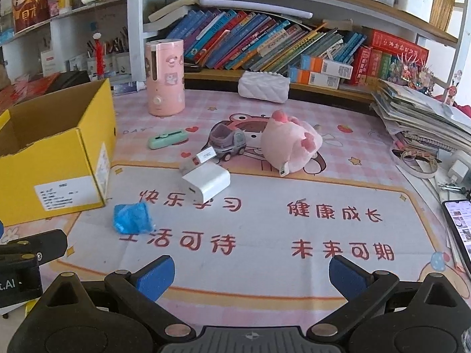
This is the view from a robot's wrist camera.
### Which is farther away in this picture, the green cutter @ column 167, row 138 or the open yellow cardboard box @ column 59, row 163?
The green cutter.

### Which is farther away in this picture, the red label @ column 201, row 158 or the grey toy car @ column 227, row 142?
The grey toy car.

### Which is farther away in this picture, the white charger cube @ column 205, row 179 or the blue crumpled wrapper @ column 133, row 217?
The white charger cube.

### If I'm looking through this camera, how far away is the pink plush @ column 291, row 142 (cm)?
33.1 cm.

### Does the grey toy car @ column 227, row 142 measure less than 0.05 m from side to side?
No.

